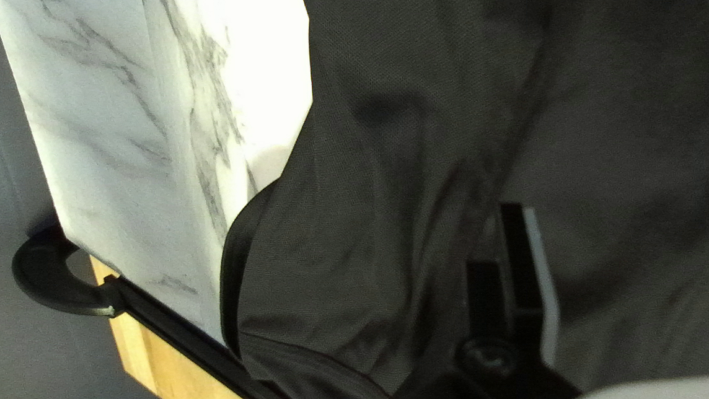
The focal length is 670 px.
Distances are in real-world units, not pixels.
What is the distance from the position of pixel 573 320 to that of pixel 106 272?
432 mm

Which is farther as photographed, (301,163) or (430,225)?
(301,163)

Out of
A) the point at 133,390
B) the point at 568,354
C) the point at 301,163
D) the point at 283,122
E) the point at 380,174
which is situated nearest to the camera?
the point at 568,354

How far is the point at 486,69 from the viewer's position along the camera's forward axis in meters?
0.210

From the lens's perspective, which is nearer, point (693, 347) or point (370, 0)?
point (693, 347)

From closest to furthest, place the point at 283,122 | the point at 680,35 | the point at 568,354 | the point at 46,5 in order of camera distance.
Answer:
the point at 680,35 → the point at 568,354 → the point at 283,122 → the point at 46,5

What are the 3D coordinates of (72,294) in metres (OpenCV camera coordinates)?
(-0.203, 0.070, 0.515)

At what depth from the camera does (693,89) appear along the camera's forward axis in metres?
0.167

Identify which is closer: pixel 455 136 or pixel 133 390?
pixel 455 136

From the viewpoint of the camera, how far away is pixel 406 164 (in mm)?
242

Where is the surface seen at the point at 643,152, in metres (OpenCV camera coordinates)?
(0.082, -0.013, 0.182)

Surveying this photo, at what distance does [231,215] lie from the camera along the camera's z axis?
0.379m

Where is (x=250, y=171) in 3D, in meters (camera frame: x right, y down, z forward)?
(-0.051, -0.014, 0.346)

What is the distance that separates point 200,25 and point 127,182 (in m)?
0.158

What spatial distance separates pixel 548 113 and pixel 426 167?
56 mm

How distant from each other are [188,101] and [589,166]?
0.733ft

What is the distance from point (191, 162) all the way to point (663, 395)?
1.096 feet

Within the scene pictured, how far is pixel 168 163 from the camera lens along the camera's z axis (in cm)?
39.7

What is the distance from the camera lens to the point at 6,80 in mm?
499

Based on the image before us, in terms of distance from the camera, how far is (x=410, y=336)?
265mm

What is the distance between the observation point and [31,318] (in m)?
0.601

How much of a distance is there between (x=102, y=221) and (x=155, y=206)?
8.3 cm

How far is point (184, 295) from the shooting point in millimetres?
465
